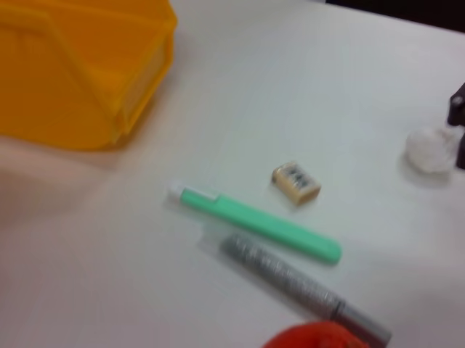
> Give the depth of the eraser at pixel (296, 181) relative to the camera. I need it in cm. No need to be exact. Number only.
33
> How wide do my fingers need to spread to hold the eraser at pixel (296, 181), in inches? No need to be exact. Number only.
1
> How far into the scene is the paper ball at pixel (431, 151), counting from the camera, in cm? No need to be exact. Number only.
36
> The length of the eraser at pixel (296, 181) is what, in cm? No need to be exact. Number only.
4
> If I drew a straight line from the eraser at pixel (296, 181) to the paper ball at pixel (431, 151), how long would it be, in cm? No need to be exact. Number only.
12
